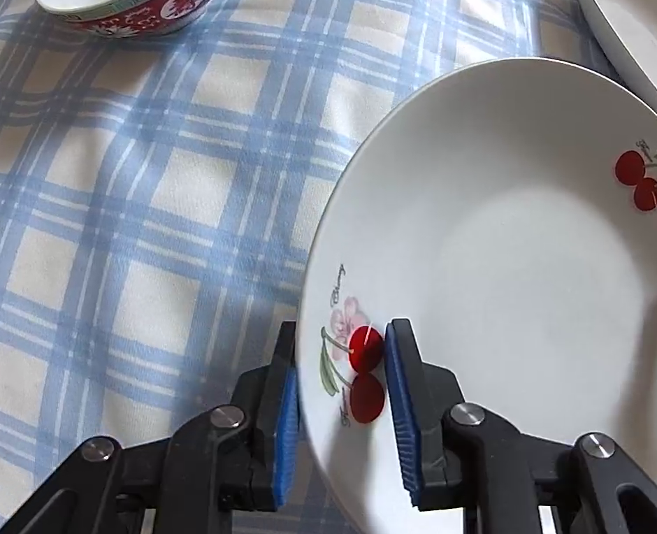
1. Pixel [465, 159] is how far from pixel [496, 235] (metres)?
0.029 metres.
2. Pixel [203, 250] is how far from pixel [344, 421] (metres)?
0.086 metres.
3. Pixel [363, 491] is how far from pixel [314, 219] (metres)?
0.102 metres.
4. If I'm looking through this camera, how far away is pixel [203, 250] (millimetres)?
161 millimetres.
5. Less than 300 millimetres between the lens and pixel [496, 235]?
Yep.
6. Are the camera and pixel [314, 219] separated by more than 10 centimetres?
Yep.
